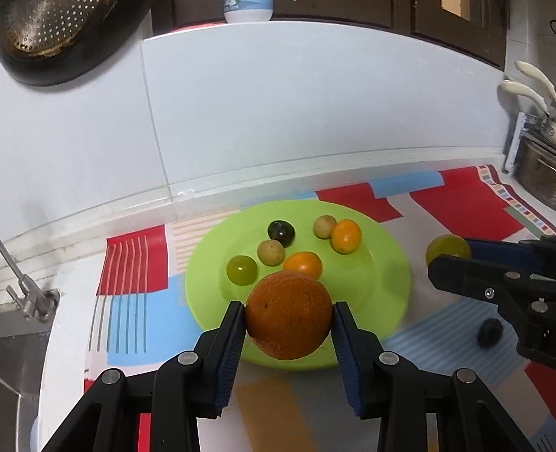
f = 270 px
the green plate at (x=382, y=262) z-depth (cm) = 25.3
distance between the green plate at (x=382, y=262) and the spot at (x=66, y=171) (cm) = 39.1
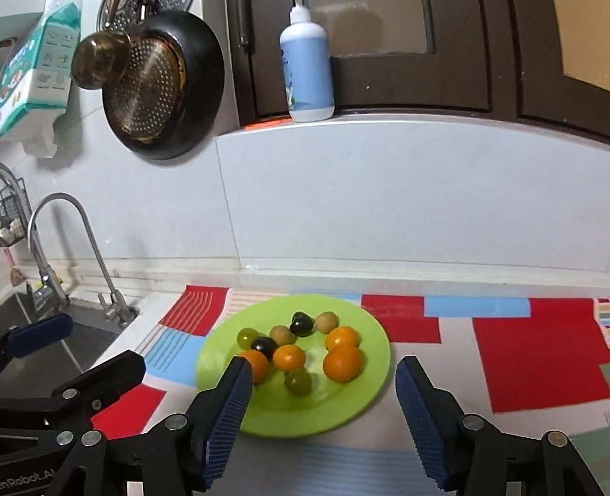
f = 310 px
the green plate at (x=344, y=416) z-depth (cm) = 24.2
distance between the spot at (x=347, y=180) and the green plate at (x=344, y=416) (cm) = 26.7
